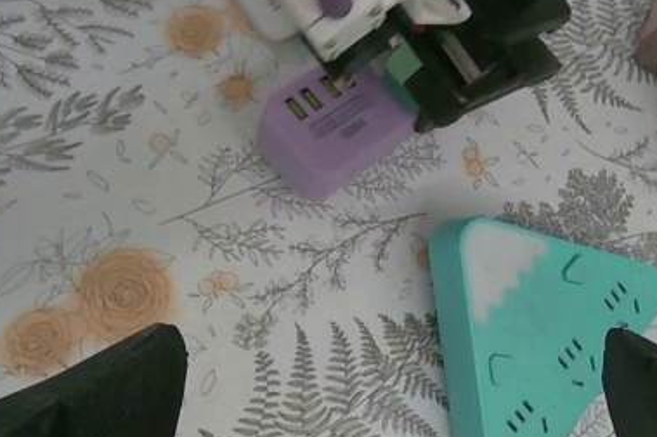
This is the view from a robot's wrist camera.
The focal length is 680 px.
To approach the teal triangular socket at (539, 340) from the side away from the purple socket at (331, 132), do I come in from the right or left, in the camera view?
right
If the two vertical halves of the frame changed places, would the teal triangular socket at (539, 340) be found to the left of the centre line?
yes
